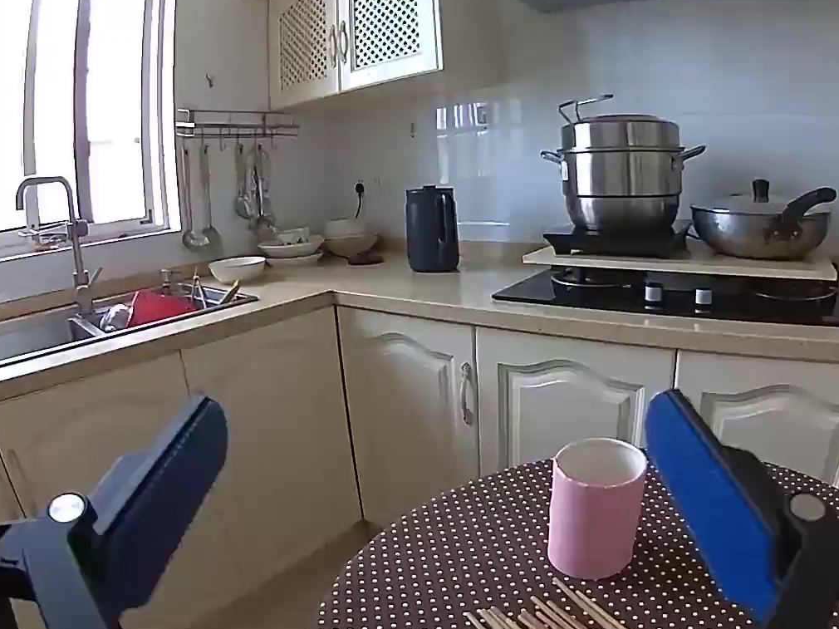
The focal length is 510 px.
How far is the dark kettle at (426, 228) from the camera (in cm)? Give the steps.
Physical span ≈ 13.4 cm
Edge pixels: (406, 230), (456, 227)
Span in the image = sqrt((456 - 406)^2 + (230 - 227)^2) = 50 px
Depth = focal length * physical span / span in the image = 510 * 13.4 / 50 = 136.7 cm
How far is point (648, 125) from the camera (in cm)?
94.4
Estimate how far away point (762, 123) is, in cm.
105.3
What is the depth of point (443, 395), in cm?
107.2
